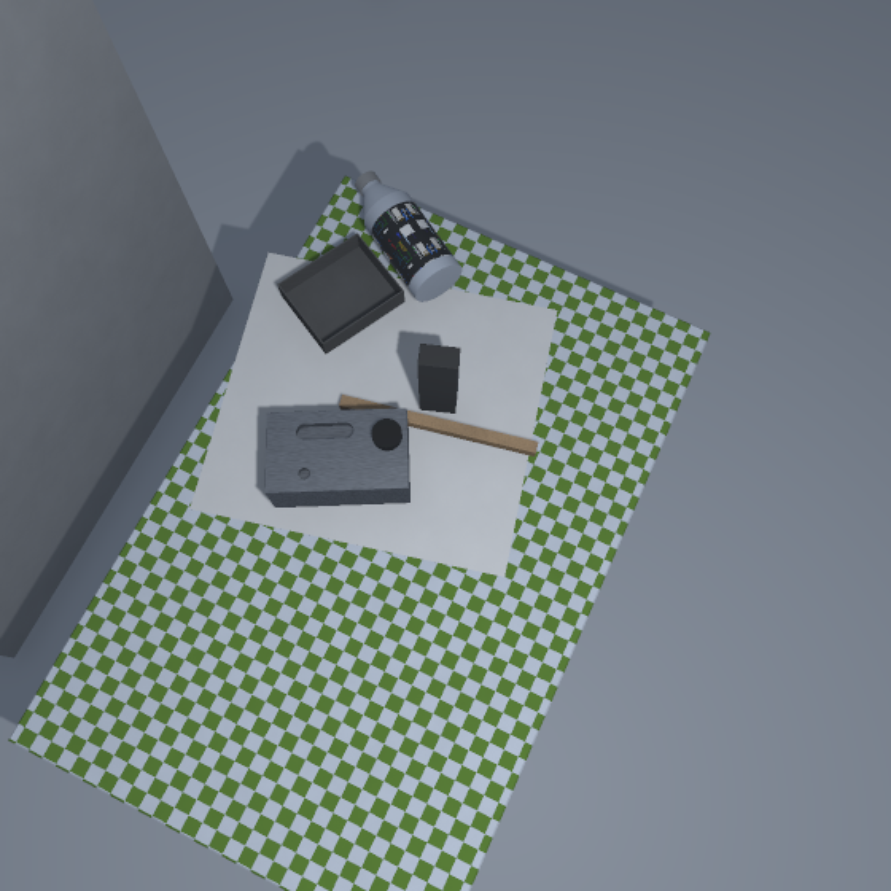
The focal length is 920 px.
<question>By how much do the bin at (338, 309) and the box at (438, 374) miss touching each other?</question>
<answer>10.6 cm</answer>
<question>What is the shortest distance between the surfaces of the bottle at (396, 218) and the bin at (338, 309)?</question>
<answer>0.6 cm</answer>
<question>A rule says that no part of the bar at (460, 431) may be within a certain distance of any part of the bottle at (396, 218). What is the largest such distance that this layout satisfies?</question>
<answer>13.5 cm</answer>
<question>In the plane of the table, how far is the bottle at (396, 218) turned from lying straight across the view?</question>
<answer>57°</answer>
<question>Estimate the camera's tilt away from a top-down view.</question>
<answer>17°</answer>
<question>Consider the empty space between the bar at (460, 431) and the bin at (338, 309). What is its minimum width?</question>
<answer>6.1 cm</answer>
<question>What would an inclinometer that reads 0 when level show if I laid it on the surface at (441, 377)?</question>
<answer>90°</answer>
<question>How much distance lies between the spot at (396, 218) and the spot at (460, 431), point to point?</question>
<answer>26.4 cm</answer>
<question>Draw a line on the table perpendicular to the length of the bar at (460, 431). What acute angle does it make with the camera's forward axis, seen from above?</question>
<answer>14°</answer>
